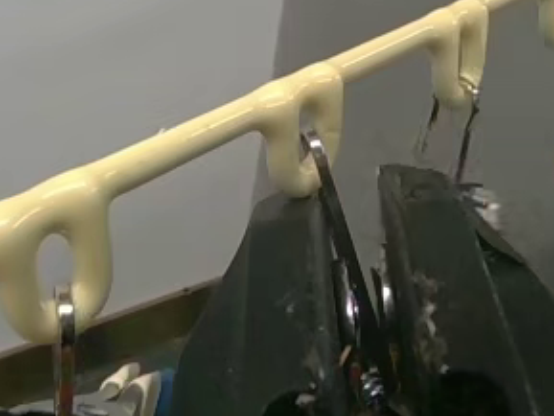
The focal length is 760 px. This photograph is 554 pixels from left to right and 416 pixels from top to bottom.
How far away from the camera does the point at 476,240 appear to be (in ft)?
0.260

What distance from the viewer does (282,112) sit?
9.7 cm

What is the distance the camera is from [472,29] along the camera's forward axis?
0.128m

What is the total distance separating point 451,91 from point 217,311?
7.5 centimetres

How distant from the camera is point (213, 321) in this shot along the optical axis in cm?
8.0

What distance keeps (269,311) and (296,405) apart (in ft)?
0.036

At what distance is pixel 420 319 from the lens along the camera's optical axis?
2.75 inches

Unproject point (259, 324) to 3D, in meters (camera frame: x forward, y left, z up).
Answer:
(0.074, 0.002, -0.011)

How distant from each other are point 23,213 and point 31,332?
0.015 metres

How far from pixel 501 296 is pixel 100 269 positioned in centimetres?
4.6

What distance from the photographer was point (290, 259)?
83mm

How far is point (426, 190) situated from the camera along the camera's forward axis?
0.090 m

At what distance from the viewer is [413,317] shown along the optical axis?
7.1cm

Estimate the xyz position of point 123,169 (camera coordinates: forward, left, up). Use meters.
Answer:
(0.091, 0.018, 0.005)

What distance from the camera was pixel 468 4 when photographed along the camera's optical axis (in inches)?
5.02

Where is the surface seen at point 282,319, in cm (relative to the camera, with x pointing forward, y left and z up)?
(7.4, -0.1, -1.1)
